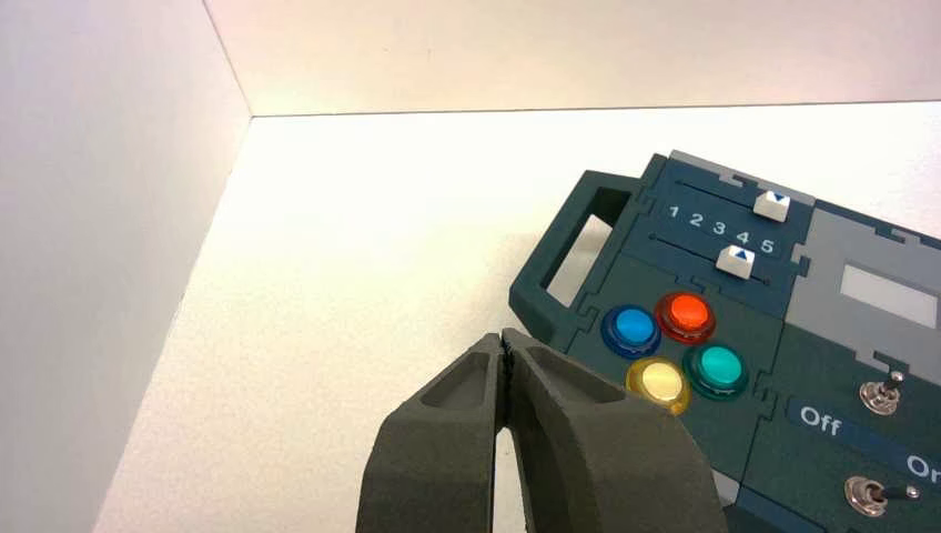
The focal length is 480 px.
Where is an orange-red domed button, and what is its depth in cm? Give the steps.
Location: (684, 311)
Endpoints: (656, 318), (714, 318)
Size in pixels = 714 − 656 = 58 px
Physical size ≈ 3.2 cm
Depth = focal length × physical size / size in pixels = 480 × 3.2 / 58 = 26.5 cm
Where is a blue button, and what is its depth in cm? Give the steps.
Location: (631, 322)
Endpoints: (616, 327), (654, 327)
Size in pixels = 654 − 616 = 38 px
Physical size ≈ 2.1 cm
Depth = focal length × physical size / size in pixels = 480 × 2.1 / 38 = 26.5 cm
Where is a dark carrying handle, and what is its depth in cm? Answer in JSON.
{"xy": [599, 197], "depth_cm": 34.4}
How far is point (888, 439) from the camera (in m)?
0.236
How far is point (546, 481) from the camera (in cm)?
10.6
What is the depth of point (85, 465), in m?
0.301
